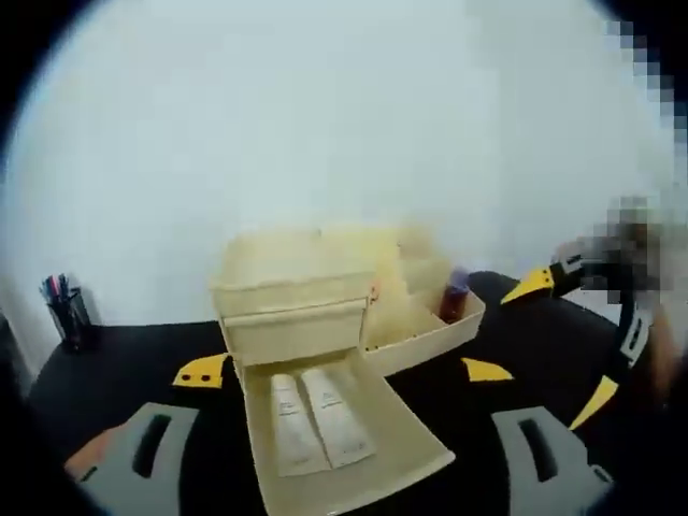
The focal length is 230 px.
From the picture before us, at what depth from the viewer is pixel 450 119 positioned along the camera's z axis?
43.5 centimetres

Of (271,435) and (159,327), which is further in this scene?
(159,327)

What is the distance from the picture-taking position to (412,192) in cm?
44.7

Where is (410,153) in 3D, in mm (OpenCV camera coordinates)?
(126, -215, 416)

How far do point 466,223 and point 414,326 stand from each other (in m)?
0.365

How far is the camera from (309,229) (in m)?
0.380

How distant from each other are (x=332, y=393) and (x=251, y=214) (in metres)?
0.281

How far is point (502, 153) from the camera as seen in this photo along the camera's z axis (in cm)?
53.4

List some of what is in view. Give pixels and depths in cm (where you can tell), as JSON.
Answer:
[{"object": "small dark red bottle", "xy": [454, 292], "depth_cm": 30.9}, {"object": "side tray", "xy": [430, 323], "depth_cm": 31.9}, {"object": "cream-coloured organiser box", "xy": [312, 285], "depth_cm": 17.9}, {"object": "black table", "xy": [129, 355]}, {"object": "black pen cup", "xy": [66, 315]}]

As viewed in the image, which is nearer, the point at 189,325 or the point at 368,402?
the point at 368,402

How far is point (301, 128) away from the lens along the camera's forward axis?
1.056 feet

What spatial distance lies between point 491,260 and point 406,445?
0.678 m

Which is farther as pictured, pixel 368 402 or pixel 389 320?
pixel 389 320

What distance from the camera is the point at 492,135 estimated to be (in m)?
0.514

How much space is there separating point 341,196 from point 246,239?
0.175 metres

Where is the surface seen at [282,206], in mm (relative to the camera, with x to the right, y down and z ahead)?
(-107, -83, 350)

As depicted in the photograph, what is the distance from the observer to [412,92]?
0.376 metres

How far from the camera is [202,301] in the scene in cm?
33.3
